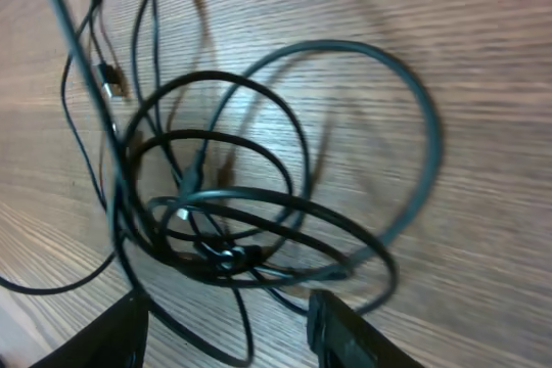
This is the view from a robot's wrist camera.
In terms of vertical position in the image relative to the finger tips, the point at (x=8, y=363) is further down.
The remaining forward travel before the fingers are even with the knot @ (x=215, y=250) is 9.0 cm.
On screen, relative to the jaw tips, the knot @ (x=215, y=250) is higher.
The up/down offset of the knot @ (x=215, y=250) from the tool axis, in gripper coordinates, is 4.7 cm down.
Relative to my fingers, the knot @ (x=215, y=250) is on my left.
